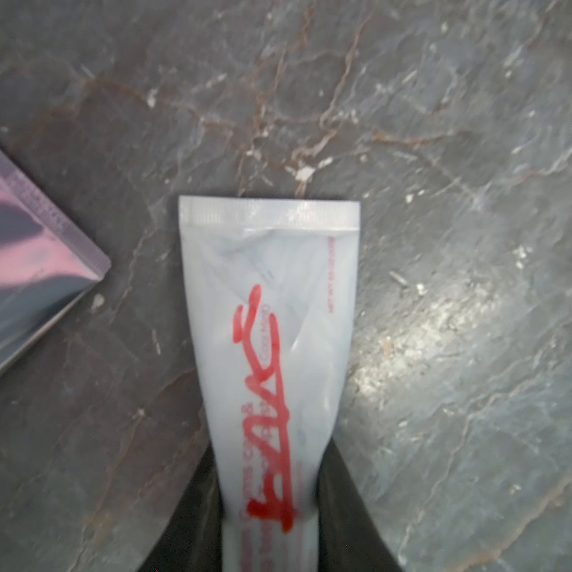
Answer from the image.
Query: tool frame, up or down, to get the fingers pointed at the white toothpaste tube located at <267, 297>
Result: Up
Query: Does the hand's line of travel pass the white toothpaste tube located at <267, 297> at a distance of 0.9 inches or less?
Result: No
